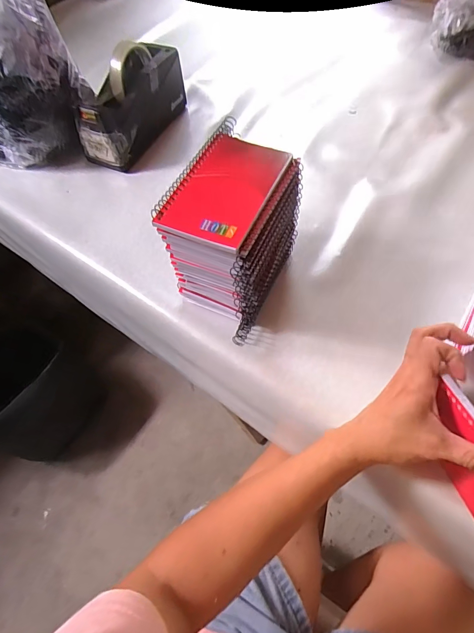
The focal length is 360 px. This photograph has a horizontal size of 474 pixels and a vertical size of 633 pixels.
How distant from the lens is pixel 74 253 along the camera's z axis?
0.471 metres

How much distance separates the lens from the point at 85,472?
1104mm

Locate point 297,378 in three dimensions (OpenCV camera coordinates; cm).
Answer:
(6.3, 6.4, 37.5)

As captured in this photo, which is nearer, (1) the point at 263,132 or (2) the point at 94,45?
(1) the point at 263,132

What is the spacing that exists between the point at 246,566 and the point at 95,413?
930mm

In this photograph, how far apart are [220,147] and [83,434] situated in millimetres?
996

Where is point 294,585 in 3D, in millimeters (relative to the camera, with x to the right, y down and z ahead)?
(67, 311, 417)

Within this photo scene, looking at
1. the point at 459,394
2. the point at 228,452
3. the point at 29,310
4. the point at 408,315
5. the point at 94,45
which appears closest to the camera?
the point at 459,394

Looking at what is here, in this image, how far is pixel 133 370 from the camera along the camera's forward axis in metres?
1.209

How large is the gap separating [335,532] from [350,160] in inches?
37.04

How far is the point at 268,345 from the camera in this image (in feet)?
1.304

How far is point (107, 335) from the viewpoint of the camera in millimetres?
1141

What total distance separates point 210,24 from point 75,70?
359 mm

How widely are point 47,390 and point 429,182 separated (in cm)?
94.7

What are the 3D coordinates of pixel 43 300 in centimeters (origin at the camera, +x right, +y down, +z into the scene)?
(-68.5, -5.5, 127.5)

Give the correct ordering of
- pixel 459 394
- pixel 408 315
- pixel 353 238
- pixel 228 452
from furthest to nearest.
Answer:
pixel 228 452 > pixel 353 238 > pixel 408 315 > pixel 459 394

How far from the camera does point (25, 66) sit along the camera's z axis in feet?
1.527

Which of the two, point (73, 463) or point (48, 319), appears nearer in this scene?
point (73, 463)

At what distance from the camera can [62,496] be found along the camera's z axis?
1.086 m

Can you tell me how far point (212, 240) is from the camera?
0.975 ft

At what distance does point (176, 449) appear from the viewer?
1.099 meters

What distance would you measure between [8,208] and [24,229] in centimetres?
3.5

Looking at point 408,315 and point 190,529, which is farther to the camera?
point 408,315
